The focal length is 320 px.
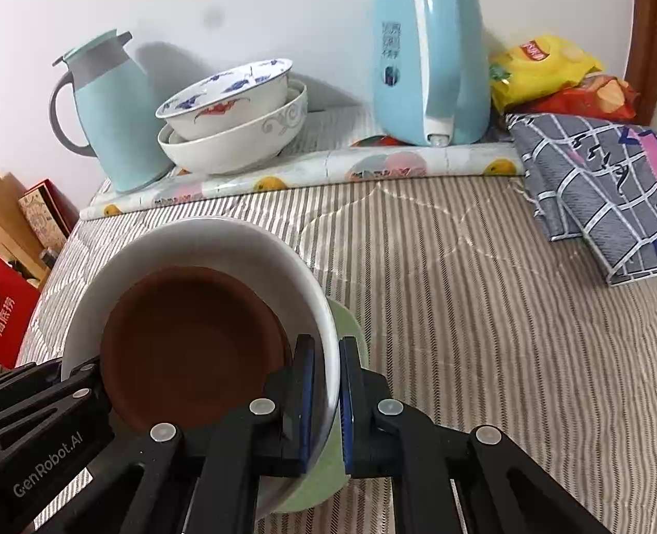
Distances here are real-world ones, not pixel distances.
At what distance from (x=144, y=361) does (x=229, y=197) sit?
278 millimetres

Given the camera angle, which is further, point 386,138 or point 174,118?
point 386,138

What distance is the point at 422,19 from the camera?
206 mm

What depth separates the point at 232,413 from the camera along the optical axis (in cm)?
7.4

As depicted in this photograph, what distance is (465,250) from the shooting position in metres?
0.260

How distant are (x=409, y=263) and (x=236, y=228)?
0.174m

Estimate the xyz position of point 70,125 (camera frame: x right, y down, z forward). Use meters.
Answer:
(-0.530, -0.289, 0.442)

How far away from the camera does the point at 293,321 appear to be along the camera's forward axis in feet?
0.418

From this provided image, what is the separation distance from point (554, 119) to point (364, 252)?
25.1 cm

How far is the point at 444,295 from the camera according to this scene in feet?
0.780

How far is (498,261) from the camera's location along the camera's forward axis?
24.7cm

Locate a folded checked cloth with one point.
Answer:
(614,190)

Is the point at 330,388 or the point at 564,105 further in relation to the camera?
the point at 564,105

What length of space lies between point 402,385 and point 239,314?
0.136m

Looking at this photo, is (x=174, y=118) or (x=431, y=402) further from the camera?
(x=174, y=118)

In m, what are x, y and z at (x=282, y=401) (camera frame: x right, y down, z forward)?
(-0.013, 0.038, 0.083)

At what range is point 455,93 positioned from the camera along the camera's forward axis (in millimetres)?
238

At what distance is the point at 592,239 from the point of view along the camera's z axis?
0.642 feet
